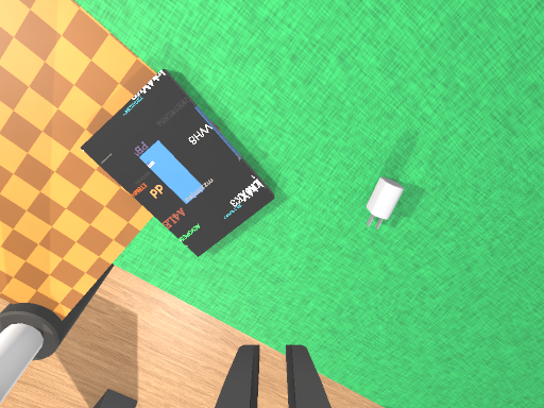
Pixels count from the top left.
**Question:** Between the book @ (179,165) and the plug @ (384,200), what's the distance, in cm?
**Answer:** About 24.5 centimeters.

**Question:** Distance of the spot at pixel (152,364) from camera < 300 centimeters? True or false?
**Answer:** True

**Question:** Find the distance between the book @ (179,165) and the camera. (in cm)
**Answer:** Its depth is about 37.7 centimeters.

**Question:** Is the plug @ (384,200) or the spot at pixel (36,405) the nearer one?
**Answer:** The plug @ (384,200), it seems.

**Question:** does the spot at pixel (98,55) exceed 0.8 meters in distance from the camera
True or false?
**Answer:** False

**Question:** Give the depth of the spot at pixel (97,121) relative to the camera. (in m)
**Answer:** 0.367 meters from the camera.

